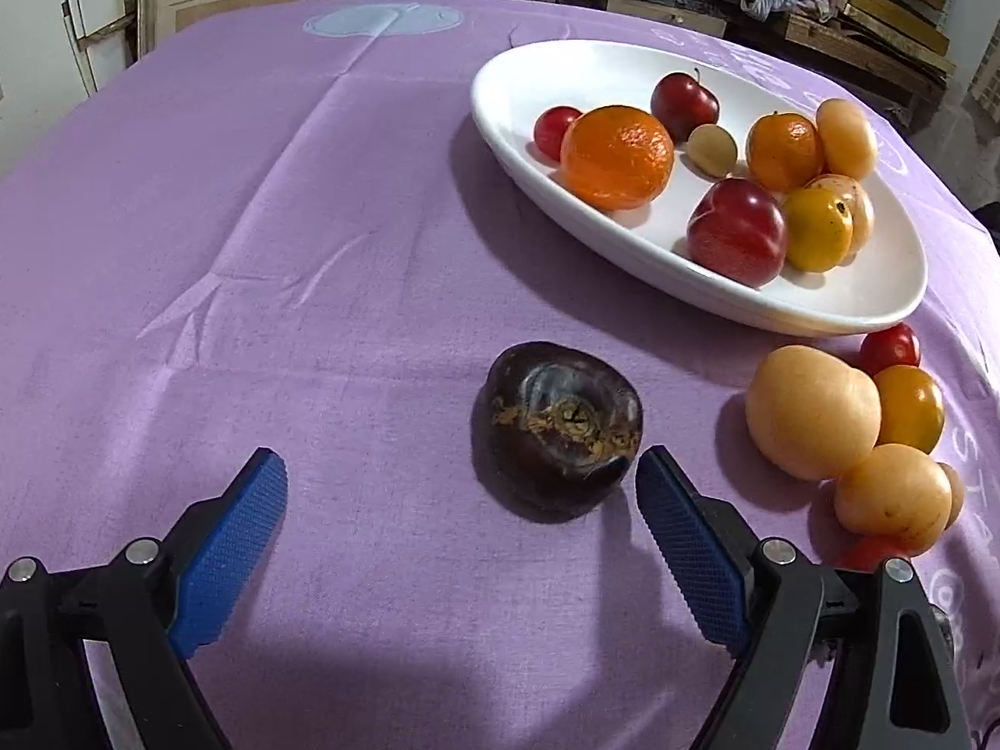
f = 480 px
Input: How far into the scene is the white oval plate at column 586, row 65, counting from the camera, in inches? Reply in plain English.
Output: The depth of the white oval plate at column 586, row 65 is 11 in.
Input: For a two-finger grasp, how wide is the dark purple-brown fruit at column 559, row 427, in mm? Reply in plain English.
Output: The dark purple-brown fruit at column 559, row 427 has a width of 43 mm.
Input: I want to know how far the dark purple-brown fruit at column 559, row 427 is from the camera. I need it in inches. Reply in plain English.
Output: The range from the camera to the dark purple-brown fruit at column 559, row 427 is 5 in.
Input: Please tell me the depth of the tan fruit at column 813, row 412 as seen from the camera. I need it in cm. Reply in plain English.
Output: The range from the camera to the tan fruit at column 813, row 412 is 11 cm.
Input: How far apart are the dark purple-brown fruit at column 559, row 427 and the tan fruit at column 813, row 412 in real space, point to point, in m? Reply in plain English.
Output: The direct distance between the dark purple-brown fruit at column 559, row 427 and the tan fruit at column 813, row 412 works out to 0.07 m.
